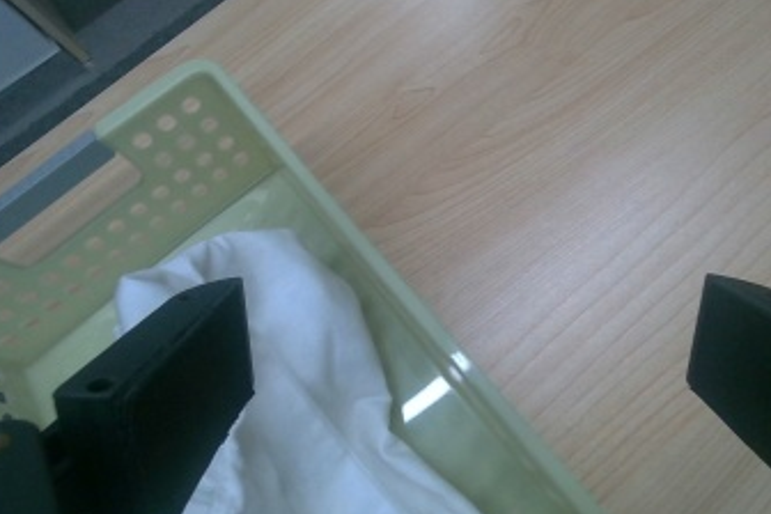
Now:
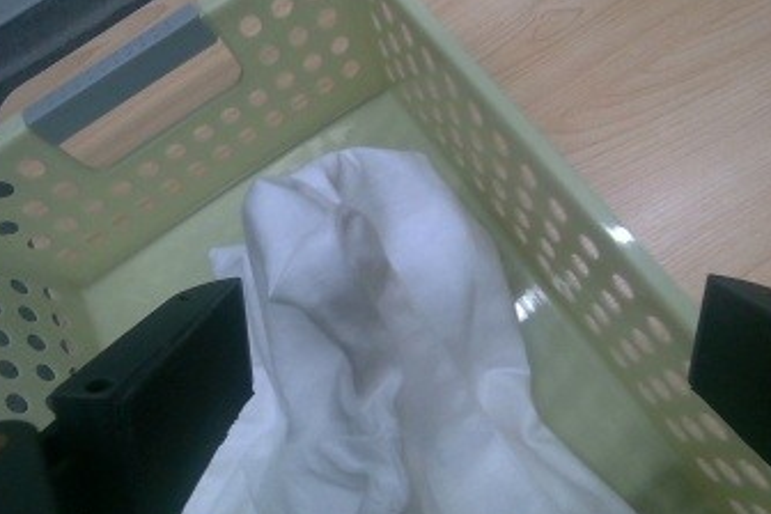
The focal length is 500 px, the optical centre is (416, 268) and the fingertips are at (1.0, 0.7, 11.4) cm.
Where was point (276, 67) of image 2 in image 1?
[172, 167]
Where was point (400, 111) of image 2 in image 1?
[287, 188]
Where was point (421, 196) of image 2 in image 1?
[284, 265]
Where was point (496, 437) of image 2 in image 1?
[351, 454]
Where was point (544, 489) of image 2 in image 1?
[395, 494]
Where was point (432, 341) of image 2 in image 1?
[290, 381]
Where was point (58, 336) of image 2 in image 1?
[0, 411]
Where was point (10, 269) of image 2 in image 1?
out of view
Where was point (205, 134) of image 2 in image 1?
[119, 226]
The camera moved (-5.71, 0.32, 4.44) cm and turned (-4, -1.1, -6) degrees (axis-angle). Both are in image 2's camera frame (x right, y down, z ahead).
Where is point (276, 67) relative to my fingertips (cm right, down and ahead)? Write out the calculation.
Match in image 1: (172, 167)
Lens distortion: small
Without the rotation = (172, 167) rotated by (4, 1.1, 6) degrees = (193, 106)
Parallax in x = 193 - 276 = -83 px
Pixels from centre = 193 - 416 = -223 px
Depth = (focal length * move right - pixels from centre * move ahead) / parallax = (500 * (-5.71) - (-223) * 4.44) / (-83) = (-2855 - (-990.12)) / (-83) = -1864.88 / (-83) = 22.5 cm
Right of the camera = (x - centre x) * depth / focal length = (276 - 416) * 22.5 / 500 = -6.3 cm
Down from the camera = (y - centre y) * depth / focal length = (67 - 268) * 22.5 / 500 = -9.0 cm
From the fingertips = (right, down, depth) - fingertips = (-6.3, -9.0, 22.5) - (1.0, 0.7, 11.4) = (-7.3, -9.7, 11.1) cm
Between the fingers? no
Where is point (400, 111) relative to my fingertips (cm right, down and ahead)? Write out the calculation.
Match in image 1: (287, 188)
Lens distortion: small
Without the rotation = (287, 188) rotated by (4, 1.1, 6) degrees = (306, 139)
Parallax in x = 306 - 400 = -94 px
Pixels from centre = 306 - 416 = -110 px
Depth = (focal length * move right - pixels from centre * move ahead) / parallax = (500 * (-5.71) - (-110) * 4.44) / (-94) = (-2855 - (-488.4)) / (-94) = -2366.6 / (-94) = 25.2 cm
Right of the camera = (x - centre x) * depth / focal length = (400 - 416) * 25.2 / 500 = -0.8 cm
Down from the camera = (y - centre y) * depth / focal length = (111 - 268) * 25.2 / 500 = -7.9 cm
From the fingertips = (right, down, depth) - fingertips = (-0.8, -7.9, 25.2) - (1.0, 0.7, 11.4) = (-1.8, -8.6, 13.8) cm
Between the fingers? no
